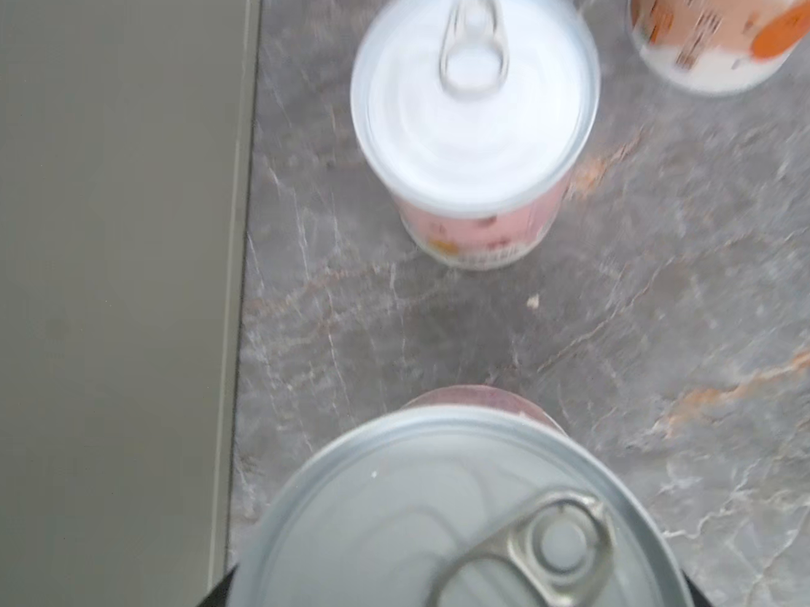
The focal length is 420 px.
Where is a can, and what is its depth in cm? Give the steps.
Pixel: (477, 56)
Edge pixels: (354, 65), (578, 155)
Span in pixels = sqrt((578 - 354)^2 + (155 - 65)^2) = 241 px
True span: about 7.5 cm
Depth = focal length * true span / span in pixels = 420 * 7.5 / 241 = 13.1 cm
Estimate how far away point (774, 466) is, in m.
0.163
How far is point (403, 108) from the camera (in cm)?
12.9
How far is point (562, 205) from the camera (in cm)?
18.3
